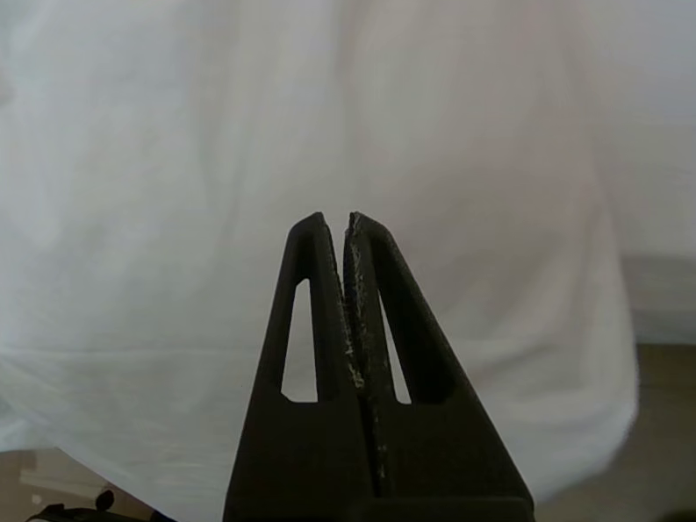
how far away is pixel (477, 417) from the camera in this shot
Reply in plain English.
Answer:
83 mm from the camera.
how far away is pixel (625, 125) from the camera in this shot
Reply in plain English.
Answer:
236 mm from the camera.
how far away is pixel (573, 92) from the camera in this shot
Reply in plain English.
Answer:
221 mm from the camera.
how far away is pixel (312, 417) from the camera in this shot
Reply in plain English.
Answer:
82 mm from the camera.
how far away is pixel (107, 149) from the camera in this shot
Reply in plain English.
Answer:
193 mm from the camera.
how far away is pixel (260, 26) from the camera in this shot
Reply in plain English.
Answer:
170 mm from the camera.
Let me check the distance from pixel (573, 92) to pixel (477, 417). Reply in plain English.
Answer:
It's about 176 mm.
